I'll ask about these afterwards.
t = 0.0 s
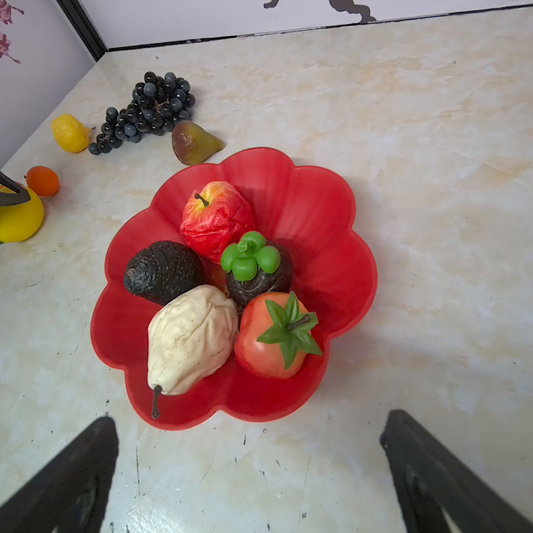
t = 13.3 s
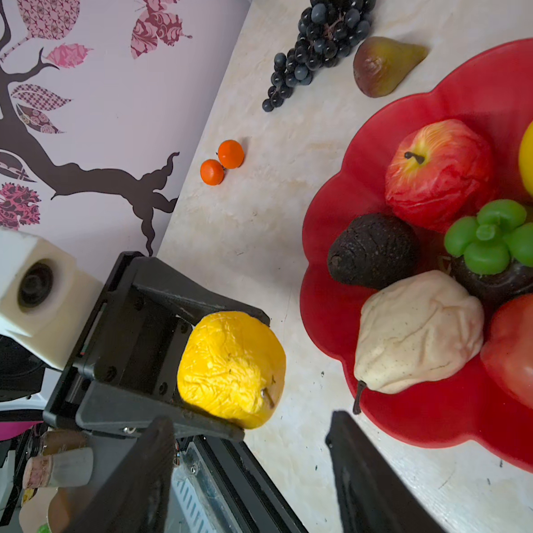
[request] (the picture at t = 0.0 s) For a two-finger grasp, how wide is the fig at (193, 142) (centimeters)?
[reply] About 5 cm.
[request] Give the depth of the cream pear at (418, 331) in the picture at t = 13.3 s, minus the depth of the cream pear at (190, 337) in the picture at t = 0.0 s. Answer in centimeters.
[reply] -4 cm.
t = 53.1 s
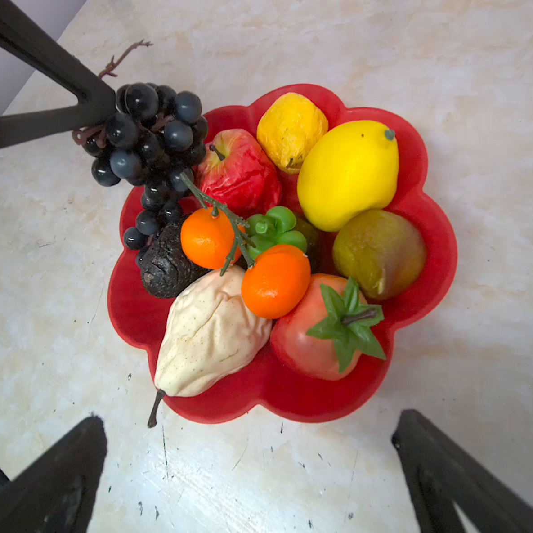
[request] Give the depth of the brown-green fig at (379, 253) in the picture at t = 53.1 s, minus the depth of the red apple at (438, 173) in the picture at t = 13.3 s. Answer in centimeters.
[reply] -3 cm.
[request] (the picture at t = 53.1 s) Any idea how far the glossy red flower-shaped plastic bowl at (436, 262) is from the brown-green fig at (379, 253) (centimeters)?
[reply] About 4 cm.
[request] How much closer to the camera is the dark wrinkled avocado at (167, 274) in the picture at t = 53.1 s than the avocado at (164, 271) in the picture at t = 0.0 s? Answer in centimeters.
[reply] 4 cm.
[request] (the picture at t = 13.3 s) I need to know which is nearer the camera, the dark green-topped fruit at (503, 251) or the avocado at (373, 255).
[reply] The dark green-topped fruit.
